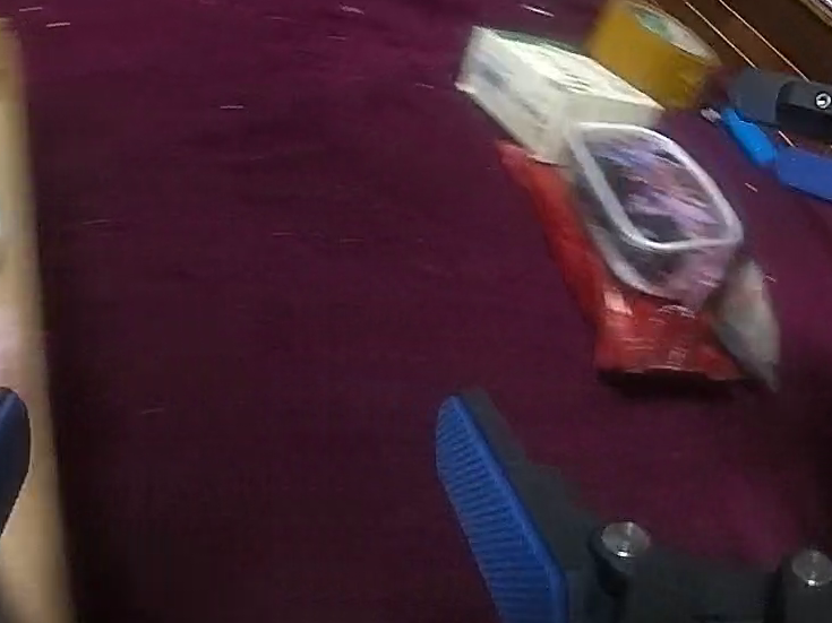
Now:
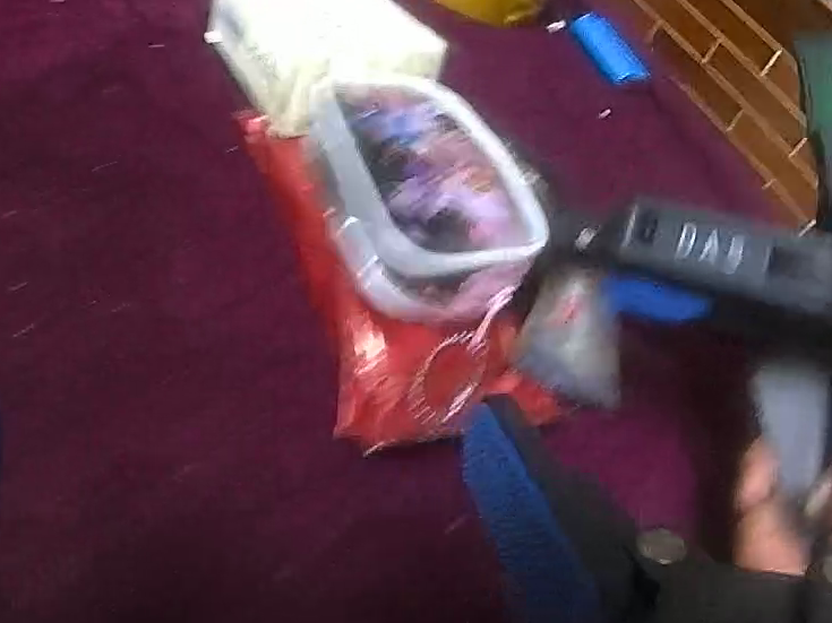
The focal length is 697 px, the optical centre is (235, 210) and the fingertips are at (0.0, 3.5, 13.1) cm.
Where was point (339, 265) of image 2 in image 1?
[593, 249]
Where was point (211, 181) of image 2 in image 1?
[483, 189]
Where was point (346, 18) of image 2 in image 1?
[585, 77]
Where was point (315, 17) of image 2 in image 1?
[563, 74]
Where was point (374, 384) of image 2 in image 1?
[621, 335]
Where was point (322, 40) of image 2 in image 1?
[574, 89]
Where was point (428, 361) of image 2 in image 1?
[657, 321]
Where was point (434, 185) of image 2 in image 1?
[655, 199]
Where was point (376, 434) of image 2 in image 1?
[625, 369]
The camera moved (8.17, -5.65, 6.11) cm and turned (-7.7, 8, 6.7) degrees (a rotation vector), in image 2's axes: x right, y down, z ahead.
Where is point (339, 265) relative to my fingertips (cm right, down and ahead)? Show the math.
Same point in image 1: (593, 249)
Lens distortion: noticeable, but triangulation still works here
Corrected for the turn = (593, 249) rotated by (7.7, -8, -6.7) degrees = (476, 121)
Parallax in y = 121 - 265 = -144 px
Pixels from centre = 121 - 210 = -89 px
Depth = (focal length * move down - pixels from centre * move ahead) / parallax = (697 * (-5.65) - (-89) * 6.11) / (-144) = (-3938.05 - (-543.79)) / (-144) = -3394.26 / (-144) = 23.6 cm
Right of the camera = (x - centre x) * depth / focal length = (339 - 235) * 23.6 / 697 = 3.5 cm
Down from the camera = (y - centre y) * depth / focal length = (265 - 210) * 23.6 / 697 = 1.9 cm
From the fingertips = (right, down, depth) - fingertips = (3.5, 1.9, 23.6) - (0.0, 3.5, 13.1) = (3.5, -1.6, 10.5) cm
If I closed now, would that point be between the fingertips? no
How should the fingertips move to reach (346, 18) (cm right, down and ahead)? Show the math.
Same point in image 1: (585, 77)
Lens distortion: too large to triangulate
Estimated depth ≈ 29.3 cm
Right of the camera ≈ 4.9 cm
Down from the camera ≈ -8.4 cm
From the fingertips = (right, down, depth) - fingertips = (4.9, -8.4, 29.3) - (0.0, 3.5, 13.1) = (4.9, -11.9, 16.2) cm
If I closed now, would that point be between the fingertips? no
